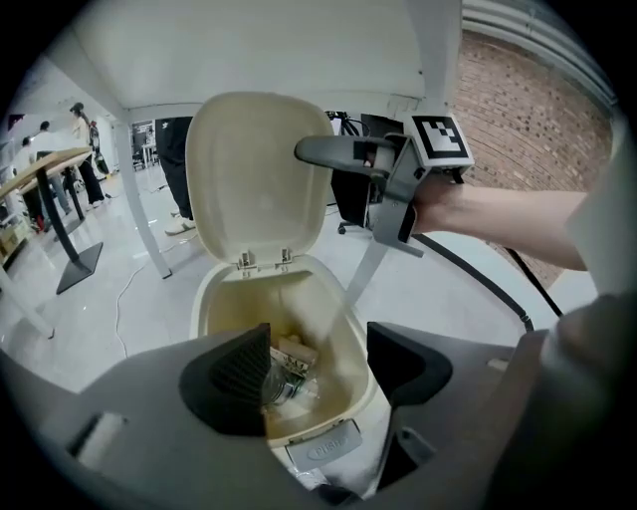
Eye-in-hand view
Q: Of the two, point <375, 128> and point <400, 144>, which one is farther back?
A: point <375, 128>
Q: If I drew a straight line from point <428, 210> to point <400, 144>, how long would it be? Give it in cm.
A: 7.5 cm
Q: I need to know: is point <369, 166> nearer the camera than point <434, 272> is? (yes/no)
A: yes
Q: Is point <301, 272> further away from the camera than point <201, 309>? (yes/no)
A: yes
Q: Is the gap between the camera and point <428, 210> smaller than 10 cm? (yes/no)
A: no
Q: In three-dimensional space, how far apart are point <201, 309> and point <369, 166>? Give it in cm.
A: 26.0 cm
